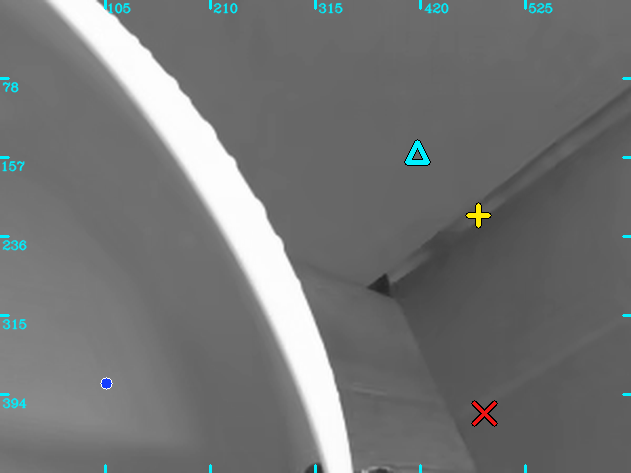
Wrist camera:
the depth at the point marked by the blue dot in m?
About 0.115 meters

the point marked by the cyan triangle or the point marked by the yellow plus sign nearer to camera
The point marked by the cyan triangle

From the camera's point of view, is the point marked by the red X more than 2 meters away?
No

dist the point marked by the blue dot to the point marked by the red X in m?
About 0.732 meters

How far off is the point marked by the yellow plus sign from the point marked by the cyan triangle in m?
About 0.186 meters

